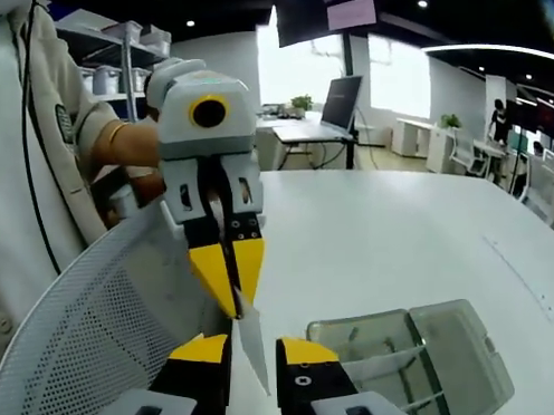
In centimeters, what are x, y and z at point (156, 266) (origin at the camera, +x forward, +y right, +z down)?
(21.9, -12.5, 6.0)

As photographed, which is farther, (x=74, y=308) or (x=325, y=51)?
(x=325, y=51)

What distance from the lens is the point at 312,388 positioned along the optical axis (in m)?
0.061

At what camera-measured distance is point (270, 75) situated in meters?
4.071

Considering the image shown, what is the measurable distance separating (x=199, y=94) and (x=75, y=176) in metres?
0.169

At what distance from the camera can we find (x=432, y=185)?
69.1 centimetres

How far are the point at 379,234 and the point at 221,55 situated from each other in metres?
4.746

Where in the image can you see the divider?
(251, 350)

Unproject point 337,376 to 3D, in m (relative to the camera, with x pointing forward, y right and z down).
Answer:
(0.068, 0.024, 0.060)

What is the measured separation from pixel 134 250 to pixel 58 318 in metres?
0.107

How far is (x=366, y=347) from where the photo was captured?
0.218m

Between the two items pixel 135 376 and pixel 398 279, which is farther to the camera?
pixel 398 279

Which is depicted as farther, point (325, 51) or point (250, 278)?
point (325, 51)

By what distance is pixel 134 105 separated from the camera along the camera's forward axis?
5.393 ft

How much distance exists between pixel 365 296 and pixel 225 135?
0.267 metres

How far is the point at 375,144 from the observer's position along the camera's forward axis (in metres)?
4.565

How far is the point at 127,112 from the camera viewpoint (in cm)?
167.0

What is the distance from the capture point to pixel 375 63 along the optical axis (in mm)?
3929
